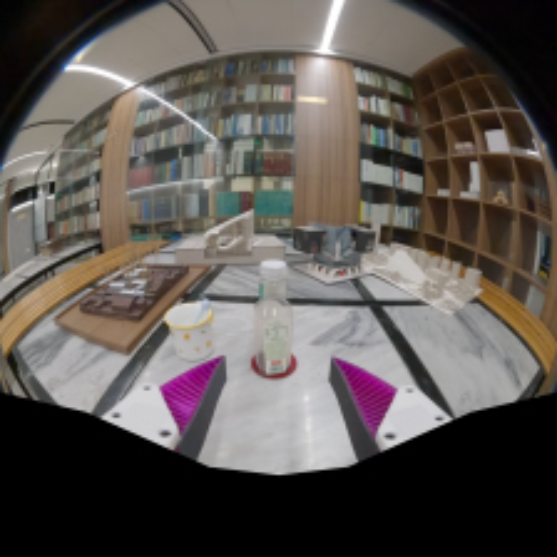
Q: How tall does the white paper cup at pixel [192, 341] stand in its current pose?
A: 0.092 m
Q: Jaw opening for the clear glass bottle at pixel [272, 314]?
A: 0.058 m
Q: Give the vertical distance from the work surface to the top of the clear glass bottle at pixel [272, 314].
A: 0.209 m
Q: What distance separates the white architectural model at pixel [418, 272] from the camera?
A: 0.843 m
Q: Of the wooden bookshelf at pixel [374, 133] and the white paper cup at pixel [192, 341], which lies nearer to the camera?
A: The white paper cup
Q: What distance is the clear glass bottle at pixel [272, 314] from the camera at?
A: 0.327 m
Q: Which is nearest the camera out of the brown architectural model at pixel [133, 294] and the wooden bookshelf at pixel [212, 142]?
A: The brown architectural model
